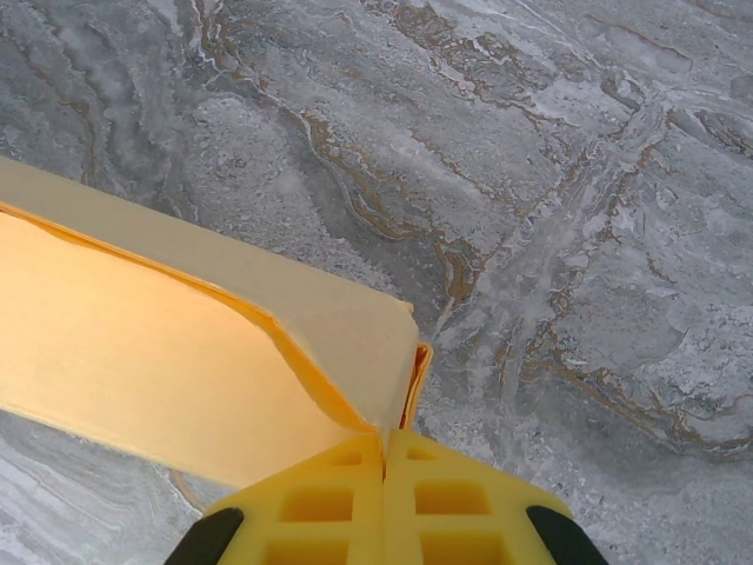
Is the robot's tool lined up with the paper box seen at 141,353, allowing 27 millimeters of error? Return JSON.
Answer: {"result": false}
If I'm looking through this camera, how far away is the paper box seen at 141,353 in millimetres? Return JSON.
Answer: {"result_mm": 94}
